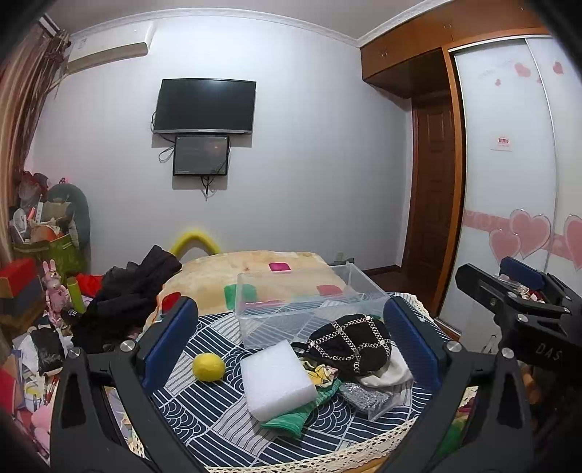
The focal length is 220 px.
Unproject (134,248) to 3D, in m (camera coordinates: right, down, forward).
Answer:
(-1.172, 0.101, 1.376)

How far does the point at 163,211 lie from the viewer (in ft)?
4.64

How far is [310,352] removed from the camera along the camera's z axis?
0.935ft

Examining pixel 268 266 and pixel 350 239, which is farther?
pixel 350 239

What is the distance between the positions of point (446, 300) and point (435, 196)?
108.6 centimetres

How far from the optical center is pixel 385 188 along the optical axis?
207.6 centimetres

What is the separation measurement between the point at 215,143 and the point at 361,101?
138.5cm

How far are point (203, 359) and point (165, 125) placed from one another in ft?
5.00

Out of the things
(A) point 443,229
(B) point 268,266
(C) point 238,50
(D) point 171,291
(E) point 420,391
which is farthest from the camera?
(A) point 443,229

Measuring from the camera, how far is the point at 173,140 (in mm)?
1322

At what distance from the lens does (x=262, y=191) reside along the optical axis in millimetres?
1652

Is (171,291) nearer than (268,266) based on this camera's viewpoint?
Yes

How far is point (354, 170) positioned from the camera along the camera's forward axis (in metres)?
1.90

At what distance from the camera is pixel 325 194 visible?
1849 millimetres

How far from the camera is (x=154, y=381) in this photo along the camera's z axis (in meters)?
0.06

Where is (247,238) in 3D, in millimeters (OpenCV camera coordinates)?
(-339, 28, 1692)

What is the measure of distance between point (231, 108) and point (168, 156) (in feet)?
1.84

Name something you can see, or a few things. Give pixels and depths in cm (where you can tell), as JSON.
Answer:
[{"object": "white foam block", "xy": [277, 380], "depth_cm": 21.5}, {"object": "clear plastic box", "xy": [309, 305]}, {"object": "yellow ball", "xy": [208, 366], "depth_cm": 25.1}, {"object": "green knitted cloth", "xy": [291, 422], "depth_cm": 17.9}, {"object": "navy wave-patterned cloth", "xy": [204, 411], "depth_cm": 20.6}]
